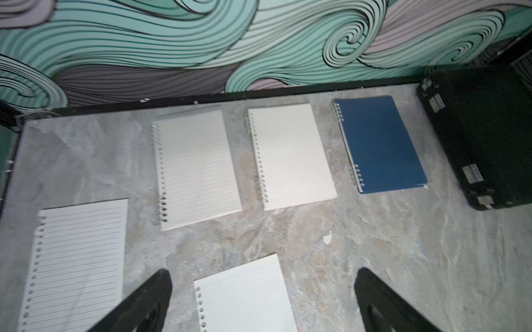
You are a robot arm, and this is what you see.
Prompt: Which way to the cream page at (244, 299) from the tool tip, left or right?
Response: Confirmed: left.

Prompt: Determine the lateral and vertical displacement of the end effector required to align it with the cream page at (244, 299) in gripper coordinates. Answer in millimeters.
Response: Move the gripper 29mm to the left and 228mm down.

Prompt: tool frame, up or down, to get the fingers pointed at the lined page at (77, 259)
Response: In the gripper's own frame, pointing straight at the lined page at (77, 259) requires the gripper to move down.

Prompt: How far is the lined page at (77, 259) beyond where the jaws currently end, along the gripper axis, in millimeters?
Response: Around 152mm to go.

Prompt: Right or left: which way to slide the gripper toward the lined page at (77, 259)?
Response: Should be left.

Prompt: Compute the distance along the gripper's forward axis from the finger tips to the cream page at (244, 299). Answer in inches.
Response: About 4.7in along the axis.

